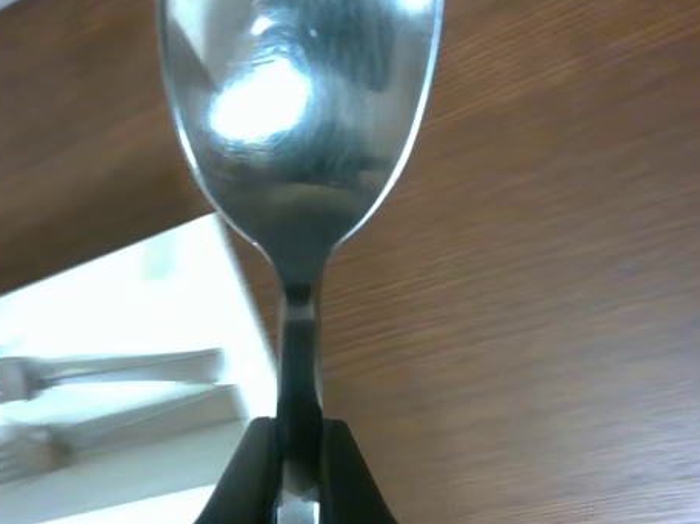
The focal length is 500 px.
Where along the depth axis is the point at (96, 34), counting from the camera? About 25.4 cm.
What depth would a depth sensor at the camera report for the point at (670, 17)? Depth: 21.9 cm.
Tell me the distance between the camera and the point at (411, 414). Maybe 25.5 cm.
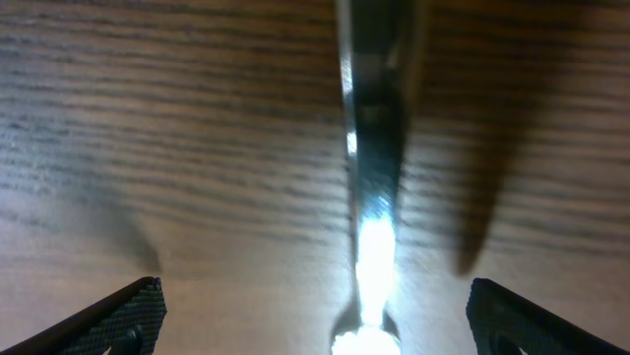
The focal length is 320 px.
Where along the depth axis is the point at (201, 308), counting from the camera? About 11.2 cm.
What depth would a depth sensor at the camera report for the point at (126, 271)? Depth: 10.2 cm.
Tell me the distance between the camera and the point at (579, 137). Maybe 7.2 cm.
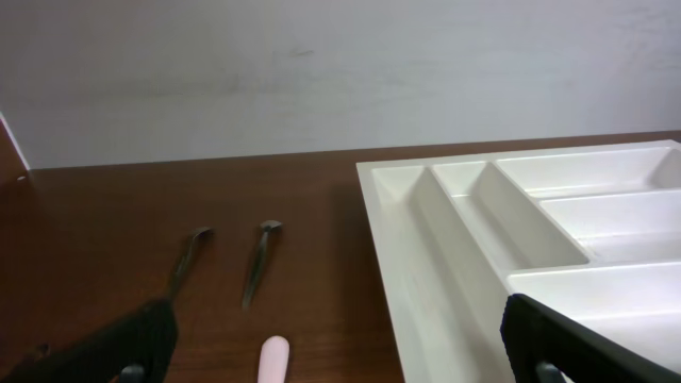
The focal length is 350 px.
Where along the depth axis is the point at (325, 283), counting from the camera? About 35.1 cm.
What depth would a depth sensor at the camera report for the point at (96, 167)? Depth: 62.2 cm.
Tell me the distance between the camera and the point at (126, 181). Maybe 56.9 cm.
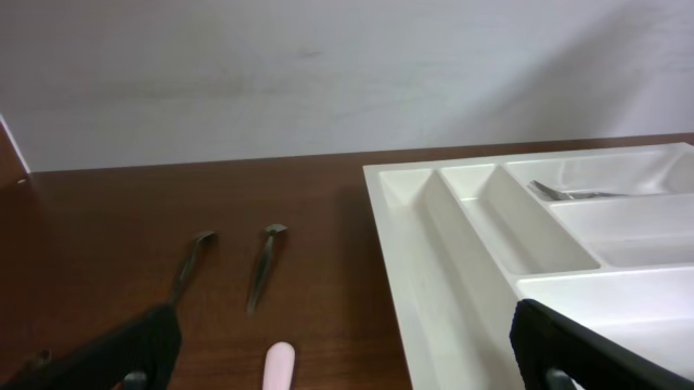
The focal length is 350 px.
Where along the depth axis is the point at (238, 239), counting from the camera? About 42.5 cm.
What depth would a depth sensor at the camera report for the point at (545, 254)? Depth: 35.6 cm.
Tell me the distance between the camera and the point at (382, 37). Maybe 53.8 cm.
